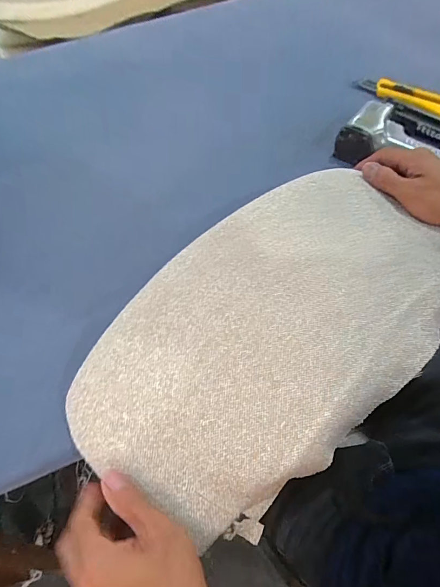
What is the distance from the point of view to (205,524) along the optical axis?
0.239 metres

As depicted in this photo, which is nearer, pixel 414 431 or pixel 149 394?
pixel 149 394

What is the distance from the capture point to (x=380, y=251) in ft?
1.145

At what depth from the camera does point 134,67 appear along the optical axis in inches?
31.92

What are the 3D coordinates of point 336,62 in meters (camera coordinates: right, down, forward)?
(0.268, -0.508, 0.874)

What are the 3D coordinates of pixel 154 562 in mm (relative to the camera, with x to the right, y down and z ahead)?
(-43, 176, 194)

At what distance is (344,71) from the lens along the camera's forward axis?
89.5 cm

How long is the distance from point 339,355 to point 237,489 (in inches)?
5.55

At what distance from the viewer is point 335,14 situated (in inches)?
33.17

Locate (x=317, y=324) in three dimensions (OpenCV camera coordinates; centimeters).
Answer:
(8.7, 3.0, 29.7)

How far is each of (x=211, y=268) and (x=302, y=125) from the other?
2.627ft

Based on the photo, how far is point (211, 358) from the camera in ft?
0.938

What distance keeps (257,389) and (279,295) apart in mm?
91

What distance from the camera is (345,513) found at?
387 mm

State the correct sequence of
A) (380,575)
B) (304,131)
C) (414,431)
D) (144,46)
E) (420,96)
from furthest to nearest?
(304,131), (144,46), (420,96), (414,431), (380,575)

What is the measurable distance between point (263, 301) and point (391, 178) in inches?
8.38

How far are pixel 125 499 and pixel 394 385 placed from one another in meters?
0.239

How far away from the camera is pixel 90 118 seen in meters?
0.875

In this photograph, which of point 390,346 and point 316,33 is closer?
point 390,346

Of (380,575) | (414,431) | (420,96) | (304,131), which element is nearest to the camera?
(380,575)

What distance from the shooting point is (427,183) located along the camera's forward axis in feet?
1.212

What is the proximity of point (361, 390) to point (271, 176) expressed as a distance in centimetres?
96.8

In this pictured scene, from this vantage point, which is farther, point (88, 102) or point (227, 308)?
point (88, 102)
